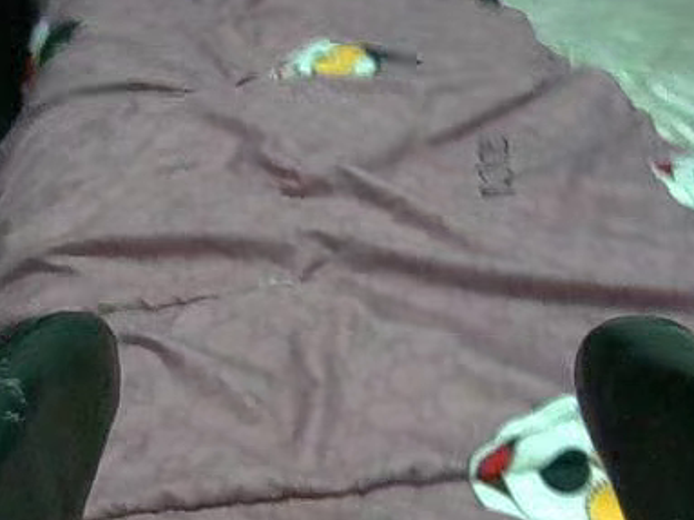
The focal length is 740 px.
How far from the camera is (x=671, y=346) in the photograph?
0.286 ft

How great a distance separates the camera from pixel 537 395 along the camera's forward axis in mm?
332

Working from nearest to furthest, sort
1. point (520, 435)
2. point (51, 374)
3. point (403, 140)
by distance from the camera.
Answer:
point (51, 374), point (520, 435), point (403, 140)

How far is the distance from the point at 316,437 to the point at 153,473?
0.07 m

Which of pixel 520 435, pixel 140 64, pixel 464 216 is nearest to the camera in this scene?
pixel 520 435

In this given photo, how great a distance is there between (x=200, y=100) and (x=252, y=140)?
0.09m

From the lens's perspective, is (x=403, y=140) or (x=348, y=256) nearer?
(x=348, y=256)

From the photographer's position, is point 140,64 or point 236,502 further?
point 140,64

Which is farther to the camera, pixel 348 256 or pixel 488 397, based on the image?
pixel 348 256

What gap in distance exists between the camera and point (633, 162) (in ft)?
1.79

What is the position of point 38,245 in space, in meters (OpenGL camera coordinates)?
(-0.181, 0.009, -0.422)

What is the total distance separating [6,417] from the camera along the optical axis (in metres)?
0.07

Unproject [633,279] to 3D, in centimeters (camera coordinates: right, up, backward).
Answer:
(15.6, -1.1, -41.4)

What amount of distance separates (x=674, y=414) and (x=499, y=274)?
336 mm

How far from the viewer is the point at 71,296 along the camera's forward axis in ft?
1.27

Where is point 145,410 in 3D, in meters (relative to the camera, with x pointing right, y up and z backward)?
(-0.089, -0.066, -0.316)

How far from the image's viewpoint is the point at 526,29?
763 mm

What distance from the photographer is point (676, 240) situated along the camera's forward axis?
456mm

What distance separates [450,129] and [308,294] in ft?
0.76

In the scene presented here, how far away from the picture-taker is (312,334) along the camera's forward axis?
1.185 ft

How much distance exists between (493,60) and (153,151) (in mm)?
337

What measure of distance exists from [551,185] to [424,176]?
85 millimetres

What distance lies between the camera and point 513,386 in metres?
0.34
